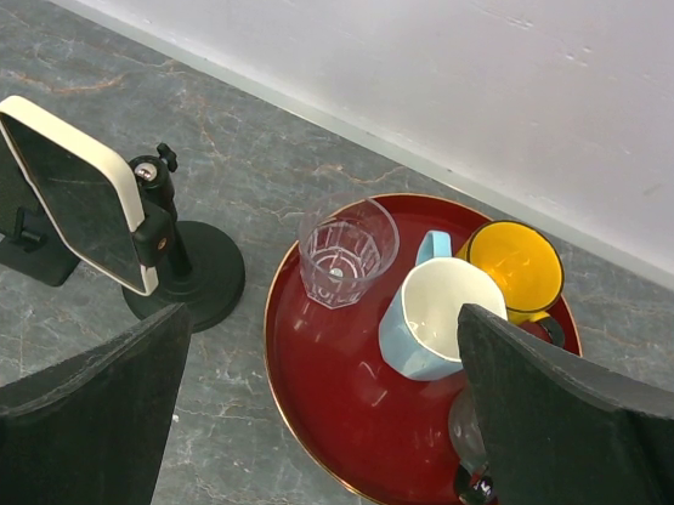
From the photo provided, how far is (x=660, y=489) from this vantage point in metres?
0.061

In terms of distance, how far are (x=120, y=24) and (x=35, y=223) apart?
1.079 ft

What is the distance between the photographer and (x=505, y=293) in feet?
1.511

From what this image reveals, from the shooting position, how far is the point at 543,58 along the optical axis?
0.425 meters

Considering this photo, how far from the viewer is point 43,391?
82 mm

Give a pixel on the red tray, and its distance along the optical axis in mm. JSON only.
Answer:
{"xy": [344, 410], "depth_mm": 416}

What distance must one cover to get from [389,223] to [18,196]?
29.3cm

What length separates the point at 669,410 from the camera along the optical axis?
68mm

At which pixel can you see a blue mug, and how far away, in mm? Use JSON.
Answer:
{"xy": [435, 317], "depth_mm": 424}

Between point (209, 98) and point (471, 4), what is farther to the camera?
point (209, 98)

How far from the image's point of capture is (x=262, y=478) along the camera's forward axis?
38.5cm

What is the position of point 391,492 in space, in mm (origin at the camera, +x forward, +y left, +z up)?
(392, -45, -199)

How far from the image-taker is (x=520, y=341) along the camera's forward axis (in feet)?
0.359

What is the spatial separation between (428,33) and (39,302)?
437 mm

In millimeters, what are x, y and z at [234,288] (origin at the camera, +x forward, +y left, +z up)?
(439, 95, -33)

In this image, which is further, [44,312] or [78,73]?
[78,73]

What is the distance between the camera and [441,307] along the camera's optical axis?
413mm

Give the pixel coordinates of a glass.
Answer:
(346, 253)

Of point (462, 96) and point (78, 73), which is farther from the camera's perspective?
point (78, 73)

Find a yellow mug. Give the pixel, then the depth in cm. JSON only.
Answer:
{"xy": [514, 270], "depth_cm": 45.1}

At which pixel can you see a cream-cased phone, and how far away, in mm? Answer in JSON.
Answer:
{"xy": [78, 192], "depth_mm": 250}

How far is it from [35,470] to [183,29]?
1.972ft
